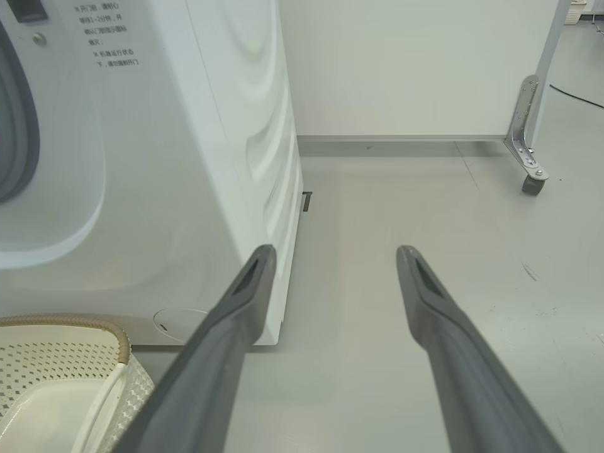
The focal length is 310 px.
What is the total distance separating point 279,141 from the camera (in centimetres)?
48.8

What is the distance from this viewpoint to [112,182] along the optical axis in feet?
0.867

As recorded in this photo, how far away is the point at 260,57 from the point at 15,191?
302 mm

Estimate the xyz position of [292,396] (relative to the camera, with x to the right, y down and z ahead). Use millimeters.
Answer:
(-13, 233, 426)

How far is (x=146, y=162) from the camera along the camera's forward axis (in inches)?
9.80

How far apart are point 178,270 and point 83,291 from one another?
13.7cm

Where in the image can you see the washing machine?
(172, 156)

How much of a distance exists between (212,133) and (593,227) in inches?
30.07

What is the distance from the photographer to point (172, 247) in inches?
12.46

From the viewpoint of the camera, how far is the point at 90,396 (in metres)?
0.450

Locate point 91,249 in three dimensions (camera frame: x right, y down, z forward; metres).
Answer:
(-0.214, 0.023, 0.326)

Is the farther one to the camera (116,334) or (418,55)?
(418,55)

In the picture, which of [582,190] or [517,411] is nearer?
[517,411]

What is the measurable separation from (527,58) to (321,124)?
1.571ft

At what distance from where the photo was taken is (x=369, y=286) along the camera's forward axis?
553mm

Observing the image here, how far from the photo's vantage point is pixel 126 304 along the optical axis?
396 mm

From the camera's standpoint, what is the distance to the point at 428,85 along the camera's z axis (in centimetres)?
69.8

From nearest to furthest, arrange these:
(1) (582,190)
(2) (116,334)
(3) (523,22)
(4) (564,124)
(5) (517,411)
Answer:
1. (5) (517,411)
2. (2) (116,334)
3. (3) (523,22)
4. (1) (582,190)
5. (4) (564,124)
